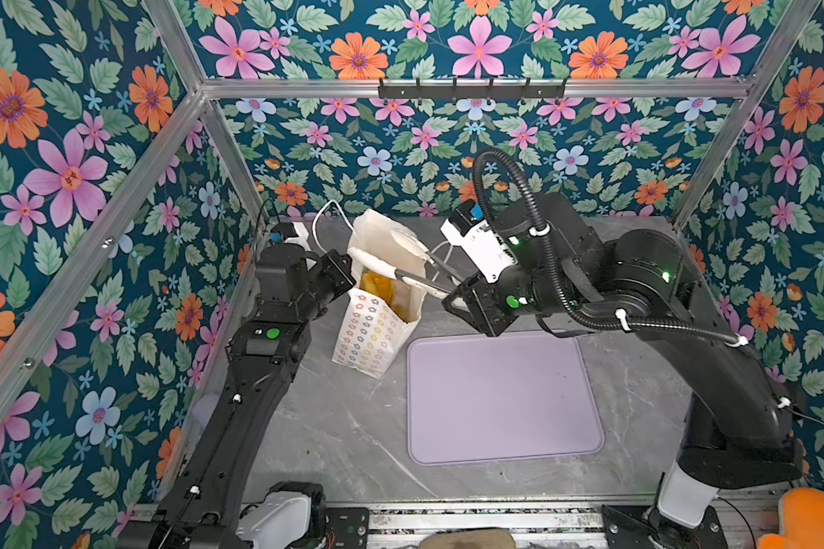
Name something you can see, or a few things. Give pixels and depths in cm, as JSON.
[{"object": "lilac silicone mat", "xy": [498, 395], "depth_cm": 90.8}]
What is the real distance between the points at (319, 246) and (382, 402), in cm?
37.5
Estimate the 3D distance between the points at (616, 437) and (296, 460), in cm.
62.6
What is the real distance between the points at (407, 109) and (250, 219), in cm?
56.5
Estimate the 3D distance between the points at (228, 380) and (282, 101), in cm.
70.8
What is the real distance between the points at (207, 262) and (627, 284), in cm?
98.3
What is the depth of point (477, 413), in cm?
88.6
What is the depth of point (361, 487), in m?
0.81
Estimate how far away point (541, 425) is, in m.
0.87
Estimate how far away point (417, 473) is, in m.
0.83
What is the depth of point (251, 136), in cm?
106.2
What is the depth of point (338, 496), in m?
0.81
